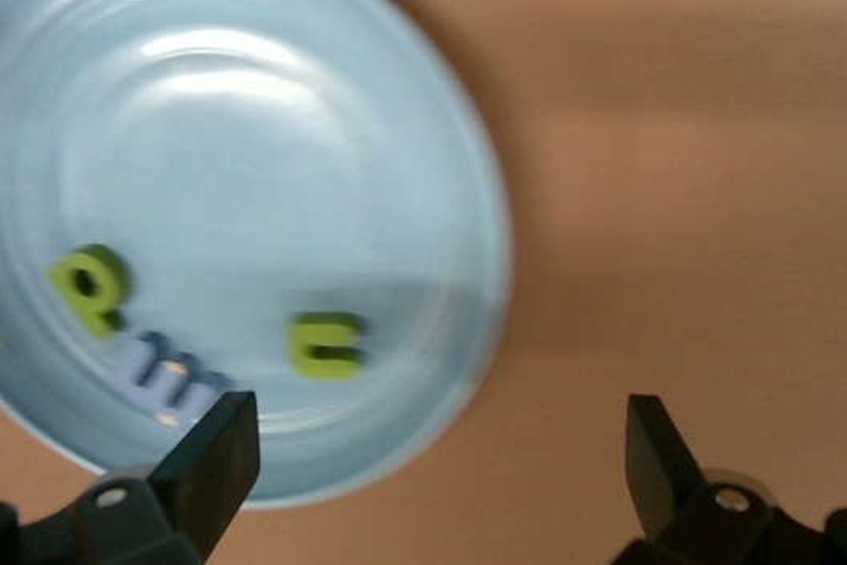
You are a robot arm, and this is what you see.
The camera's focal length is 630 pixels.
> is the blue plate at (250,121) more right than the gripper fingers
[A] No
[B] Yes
[A] No
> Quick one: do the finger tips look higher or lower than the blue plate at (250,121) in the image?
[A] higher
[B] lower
[B] lower
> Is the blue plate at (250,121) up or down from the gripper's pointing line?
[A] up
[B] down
[A] up
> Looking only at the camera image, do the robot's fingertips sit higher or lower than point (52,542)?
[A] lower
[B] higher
[B] higher
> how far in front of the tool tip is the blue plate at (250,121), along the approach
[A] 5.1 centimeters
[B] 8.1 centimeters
[A] 5.1 centimeters
